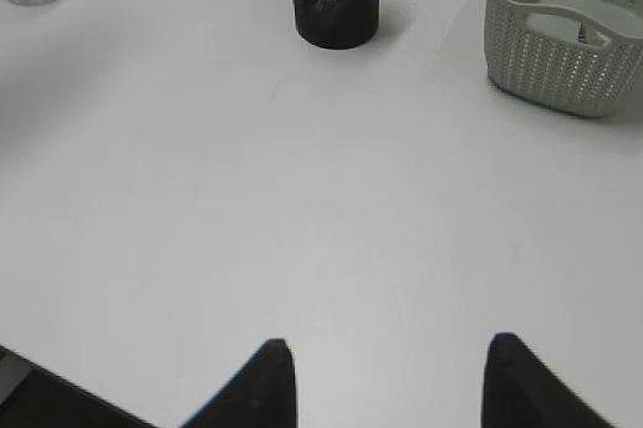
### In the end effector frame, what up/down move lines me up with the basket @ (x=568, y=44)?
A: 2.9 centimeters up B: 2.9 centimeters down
A

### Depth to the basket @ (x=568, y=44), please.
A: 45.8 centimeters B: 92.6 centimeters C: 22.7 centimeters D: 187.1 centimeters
A

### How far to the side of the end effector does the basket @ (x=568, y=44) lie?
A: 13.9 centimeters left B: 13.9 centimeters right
B

